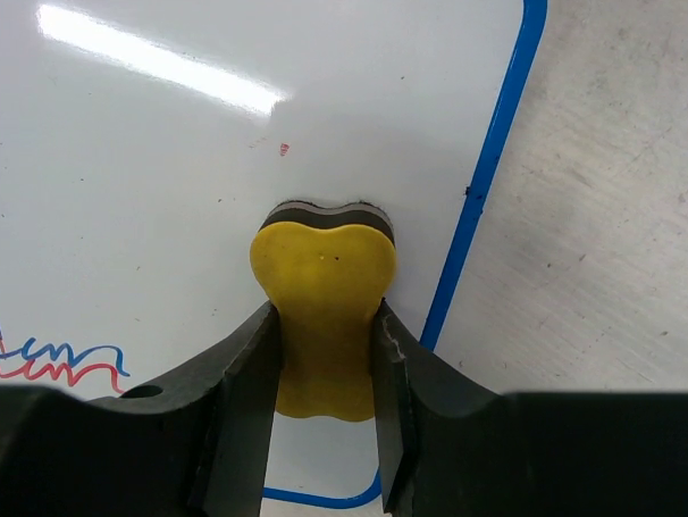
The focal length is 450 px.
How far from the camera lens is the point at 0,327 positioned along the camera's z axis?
160mm

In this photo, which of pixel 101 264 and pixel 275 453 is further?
pixel 275 453

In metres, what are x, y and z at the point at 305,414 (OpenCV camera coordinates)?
(-0.013, 0.053, 0.150)

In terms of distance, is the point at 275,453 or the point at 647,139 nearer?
the point at 647,139

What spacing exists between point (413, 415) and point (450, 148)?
117 millimetres

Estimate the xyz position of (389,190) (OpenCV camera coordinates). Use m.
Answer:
(0.017, -0.025, 0.166)

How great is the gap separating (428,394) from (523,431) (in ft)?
0.129

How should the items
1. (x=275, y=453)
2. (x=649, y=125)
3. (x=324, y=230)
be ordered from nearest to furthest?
(x=324, y=230) < (x=649, y=125) < (x=275, y=453)

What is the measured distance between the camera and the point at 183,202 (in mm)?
160

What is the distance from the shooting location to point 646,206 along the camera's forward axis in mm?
142

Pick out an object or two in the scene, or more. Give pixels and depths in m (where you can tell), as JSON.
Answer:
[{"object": "small yellow eraser", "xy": [322, 291], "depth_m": 0.125}, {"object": "whiteboard", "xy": [210, 166]}]

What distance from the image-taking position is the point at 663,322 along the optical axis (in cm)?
14.2

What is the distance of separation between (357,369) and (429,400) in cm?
7.0

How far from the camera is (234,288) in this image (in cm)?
16.8

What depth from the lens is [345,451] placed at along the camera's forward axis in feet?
0.636

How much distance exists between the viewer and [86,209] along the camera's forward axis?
154 millimetres

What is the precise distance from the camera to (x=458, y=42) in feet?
0.509

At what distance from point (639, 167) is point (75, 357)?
0.686ft
